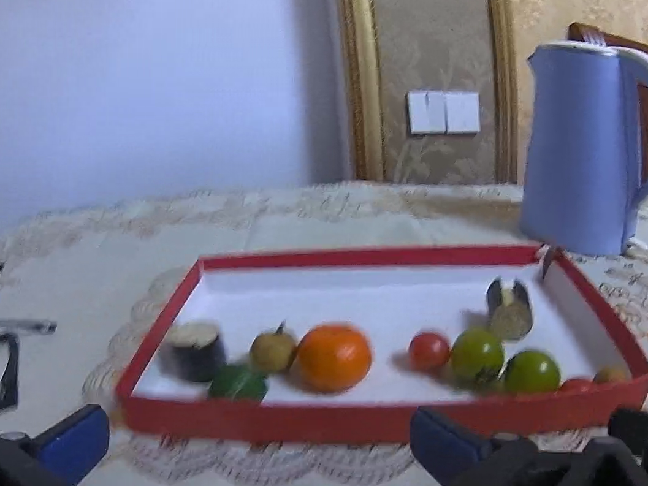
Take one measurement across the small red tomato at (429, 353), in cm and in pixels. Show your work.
Actual span ≈ 2.4 cm
Endpoints: (429, 332), (429, 371)
Span in pixels = 371 - 332 = 39 px
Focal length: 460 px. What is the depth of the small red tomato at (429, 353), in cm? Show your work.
Distance = focal length · actual span / span in pixels = 460 · 2.4 / 39 = 28.3 cm
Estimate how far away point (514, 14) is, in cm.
80.2
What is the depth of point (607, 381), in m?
0.203
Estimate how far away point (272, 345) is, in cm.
27.8
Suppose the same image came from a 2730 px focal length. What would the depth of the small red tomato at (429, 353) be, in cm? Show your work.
Distance = focal length · actual span / span in pixels = 2730 · 2.4 / 39 = 168.0 cm
